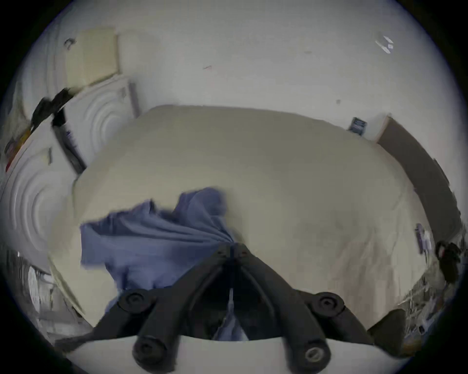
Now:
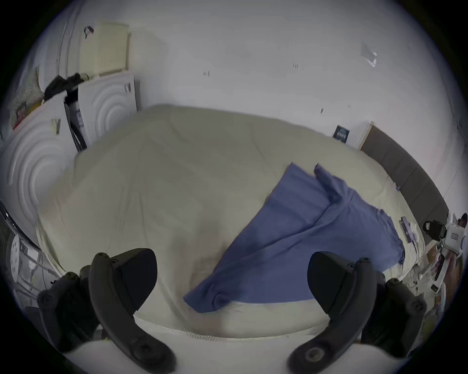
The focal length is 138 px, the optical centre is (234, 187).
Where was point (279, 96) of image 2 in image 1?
[292, 87]
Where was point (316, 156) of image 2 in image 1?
[339, 163]
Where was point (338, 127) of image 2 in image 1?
[355, 119]
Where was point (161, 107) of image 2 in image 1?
[160, 110]
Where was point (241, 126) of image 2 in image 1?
[253, 129]
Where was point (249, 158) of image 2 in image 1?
[268, 180]
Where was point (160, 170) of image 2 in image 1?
[163, 208]
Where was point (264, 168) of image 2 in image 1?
[287, 194]
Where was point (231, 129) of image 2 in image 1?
[242, 134]
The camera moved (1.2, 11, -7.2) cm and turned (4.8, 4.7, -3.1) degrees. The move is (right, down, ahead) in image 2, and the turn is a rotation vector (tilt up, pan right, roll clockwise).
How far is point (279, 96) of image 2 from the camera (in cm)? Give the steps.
In image 1: (292, 87)
Lens distortion: too large to triangulate
Depth ≈ 87.2 cm
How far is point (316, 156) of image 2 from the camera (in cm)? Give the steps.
In image 1: (339, 163)
Lens distortion: too large to triangulate
Depth ≈ 56.3 cm
